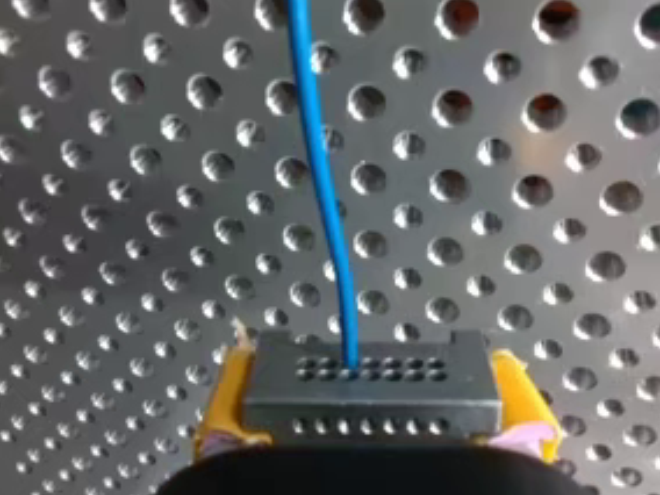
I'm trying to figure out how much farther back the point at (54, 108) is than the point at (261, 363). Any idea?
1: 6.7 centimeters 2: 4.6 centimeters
1
